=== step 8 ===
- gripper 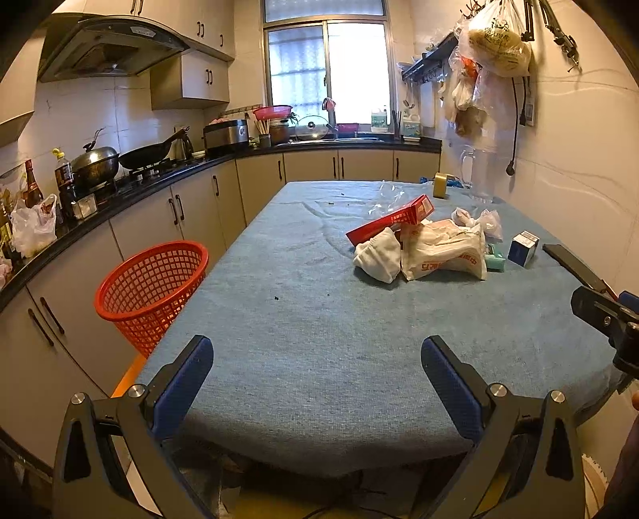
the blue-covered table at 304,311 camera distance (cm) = 24
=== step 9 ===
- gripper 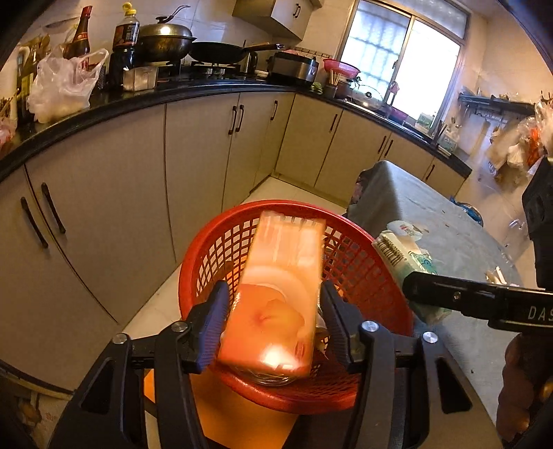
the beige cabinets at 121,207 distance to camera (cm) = 46
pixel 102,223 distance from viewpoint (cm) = 41
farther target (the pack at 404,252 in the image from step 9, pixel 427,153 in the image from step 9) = pixel 427,153 in the image from step 9
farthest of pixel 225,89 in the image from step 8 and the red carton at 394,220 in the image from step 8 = pixel 225,89 in the image from step 8
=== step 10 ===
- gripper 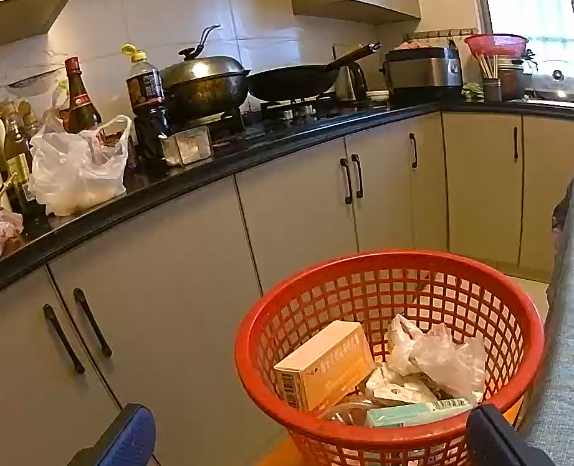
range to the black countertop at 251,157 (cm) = 77
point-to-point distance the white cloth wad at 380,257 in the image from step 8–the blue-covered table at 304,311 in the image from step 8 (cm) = 10
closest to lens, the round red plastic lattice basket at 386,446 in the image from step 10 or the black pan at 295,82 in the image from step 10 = round red plastic lattice basket
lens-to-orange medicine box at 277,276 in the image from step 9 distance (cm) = 11
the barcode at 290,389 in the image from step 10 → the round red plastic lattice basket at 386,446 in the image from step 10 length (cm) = 11
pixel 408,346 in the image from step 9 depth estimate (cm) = 6
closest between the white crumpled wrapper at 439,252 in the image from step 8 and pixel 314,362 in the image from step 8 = pixel 314,362 in the image from step 8
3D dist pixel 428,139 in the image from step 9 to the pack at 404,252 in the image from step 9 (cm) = 201
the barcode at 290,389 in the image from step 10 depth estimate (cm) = 25
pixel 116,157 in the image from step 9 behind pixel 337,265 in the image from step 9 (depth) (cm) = 12
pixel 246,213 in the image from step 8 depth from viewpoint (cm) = 179
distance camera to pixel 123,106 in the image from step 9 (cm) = 31
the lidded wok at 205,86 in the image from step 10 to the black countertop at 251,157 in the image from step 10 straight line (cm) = 30
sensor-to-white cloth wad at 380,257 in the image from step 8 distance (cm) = 26
